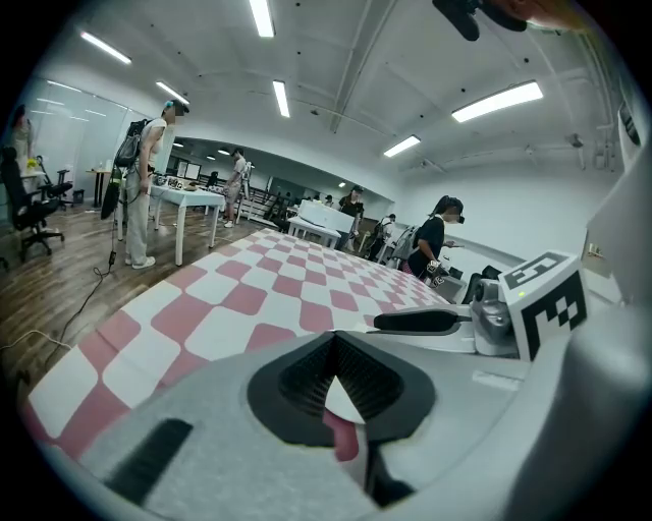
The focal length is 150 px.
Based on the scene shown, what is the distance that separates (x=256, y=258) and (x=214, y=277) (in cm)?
15.0

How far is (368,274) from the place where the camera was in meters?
0.66

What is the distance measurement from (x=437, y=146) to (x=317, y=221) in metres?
3.29

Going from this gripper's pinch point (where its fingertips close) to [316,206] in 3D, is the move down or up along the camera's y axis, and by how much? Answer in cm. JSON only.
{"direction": "up", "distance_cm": 67.9}

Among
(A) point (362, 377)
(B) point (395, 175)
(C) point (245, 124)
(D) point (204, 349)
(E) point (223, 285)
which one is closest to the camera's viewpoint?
(A) point (362, 377)

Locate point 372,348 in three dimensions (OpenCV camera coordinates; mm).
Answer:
(24, 50, 78)

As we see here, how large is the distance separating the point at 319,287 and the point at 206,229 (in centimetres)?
299.0

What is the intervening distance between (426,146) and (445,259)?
267.1 cm

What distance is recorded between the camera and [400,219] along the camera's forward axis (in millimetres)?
4302

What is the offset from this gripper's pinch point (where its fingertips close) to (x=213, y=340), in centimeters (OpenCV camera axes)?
(-15.0, 4.6, 3.9)

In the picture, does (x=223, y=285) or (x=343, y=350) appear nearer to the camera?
(x=343, y=350)

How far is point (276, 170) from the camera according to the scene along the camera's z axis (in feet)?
14.47

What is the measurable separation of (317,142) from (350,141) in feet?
3.12

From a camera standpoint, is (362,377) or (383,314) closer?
(362,377)

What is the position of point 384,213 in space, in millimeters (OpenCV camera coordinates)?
(1832, -1534, 4877)

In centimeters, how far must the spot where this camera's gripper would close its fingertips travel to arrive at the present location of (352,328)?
18.8

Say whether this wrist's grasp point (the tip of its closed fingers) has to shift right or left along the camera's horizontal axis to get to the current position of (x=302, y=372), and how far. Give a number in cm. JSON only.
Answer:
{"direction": "left", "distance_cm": 2.2}

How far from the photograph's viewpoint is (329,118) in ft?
10.34

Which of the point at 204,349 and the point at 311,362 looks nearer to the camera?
the point at 311,362

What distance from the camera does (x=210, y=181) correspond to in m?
3.13

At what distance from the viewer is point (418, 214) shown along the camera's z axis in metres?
3.65

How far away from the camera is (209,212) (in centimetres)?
334.9

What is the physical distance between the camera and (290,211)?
12.092ft

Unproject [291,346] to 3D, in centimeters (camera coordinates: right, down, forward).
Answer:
(-2.2, 5.2, 8.3)

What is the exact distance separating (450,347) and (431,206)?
165.53 inches

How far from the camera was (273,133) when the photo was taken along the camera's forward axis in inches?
131.97

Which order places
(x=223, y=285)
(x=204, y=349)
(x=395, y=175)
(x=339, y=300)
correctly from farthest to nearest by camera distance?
(x=395, y=175) → (x=339, y=300) → (x=223, y=285) → (x=204, y=349)
